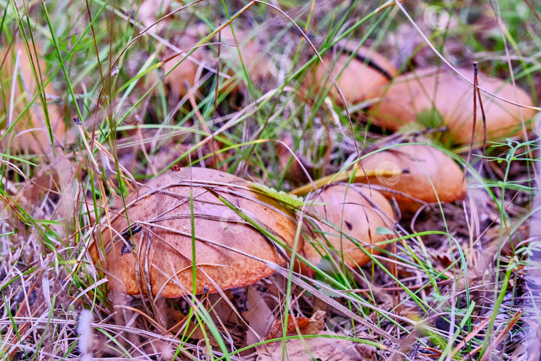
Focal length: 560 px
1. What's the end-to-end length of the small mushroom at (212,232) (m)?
0.09 metres.
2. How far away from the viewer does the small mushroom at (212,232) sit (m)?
0.23 metres.
